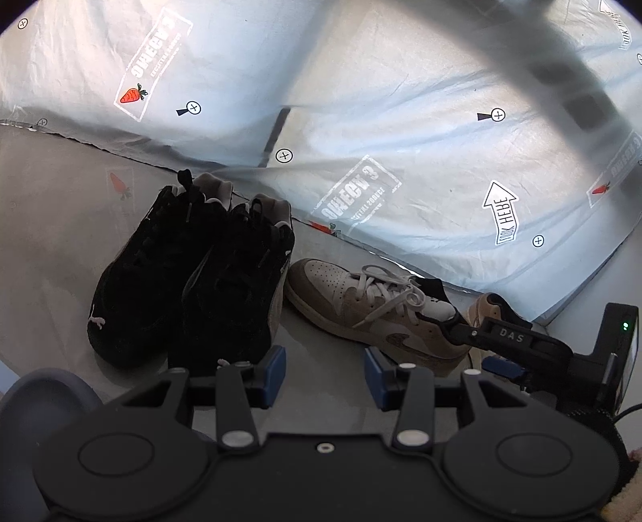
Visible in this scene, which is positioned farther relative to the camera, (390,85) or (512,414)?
(390,85)

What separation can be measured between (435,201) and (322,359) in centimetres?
33.7

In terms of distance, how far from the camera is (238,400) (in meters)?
0.076

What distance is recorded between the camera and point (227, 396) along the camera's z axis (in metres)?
0.077

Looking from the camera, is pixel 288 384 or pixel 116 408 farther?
pixel 288 384

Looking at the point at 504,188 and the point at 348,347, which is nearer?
the point at 348,347

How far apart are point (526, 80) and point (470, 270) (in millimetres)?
385

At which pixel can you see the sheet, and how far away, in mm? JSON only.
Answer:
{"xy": [361, 100], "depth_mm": 398}

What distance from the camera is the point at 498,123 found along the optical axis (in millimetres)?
395

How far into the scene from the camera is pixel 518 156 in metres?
0.422

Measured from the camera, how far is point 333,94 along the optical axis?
1.291ft

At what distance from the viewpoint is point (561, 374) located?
0.188 m

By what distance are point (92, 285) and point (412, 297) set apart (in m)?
0.335

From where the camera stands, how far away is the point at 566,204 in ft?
1.409

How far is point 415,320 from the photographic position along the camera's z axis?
0.296 m

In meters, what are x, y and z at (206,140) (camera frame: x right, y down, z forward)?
(-0.210, -0.241, 0.453)

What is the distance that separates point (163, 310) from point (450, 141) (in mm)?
480

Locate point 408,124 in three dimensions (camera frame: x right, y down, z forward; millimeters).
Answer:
(132, -249, 427)
